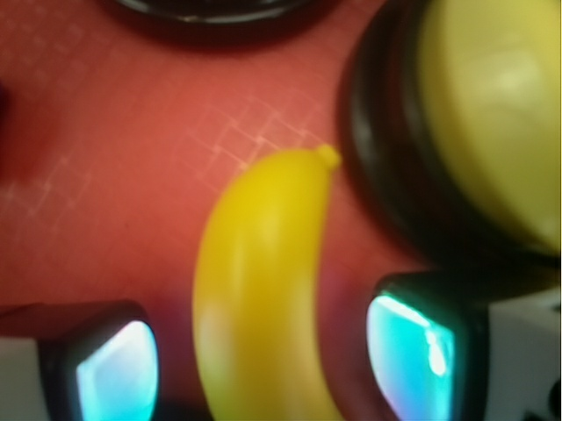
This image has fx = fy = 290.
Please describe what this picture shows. The picture shows a glossy yellow, banana-shaped object on a red surface between two gripper fingers with shiny bluish-green tips, with a pale yellow rounded object beside a dark round item at the upper right and part of another dark, shiny item at the top.
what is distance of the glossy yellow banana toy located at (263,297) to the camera 2 in.
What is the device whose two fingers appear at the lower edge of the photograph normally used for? Grasping and holding objects.
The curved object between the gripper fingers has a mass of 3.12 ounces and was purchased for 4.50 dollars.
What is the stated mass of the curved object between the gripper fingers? The stated mass of the curved object is 3.12 ounces.
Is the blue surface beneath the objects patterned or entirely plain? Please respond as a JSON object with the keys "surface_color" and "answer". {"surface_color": "red", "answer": "The surface is red rather than blue, and a faint crisscross pattern is visible on it."}
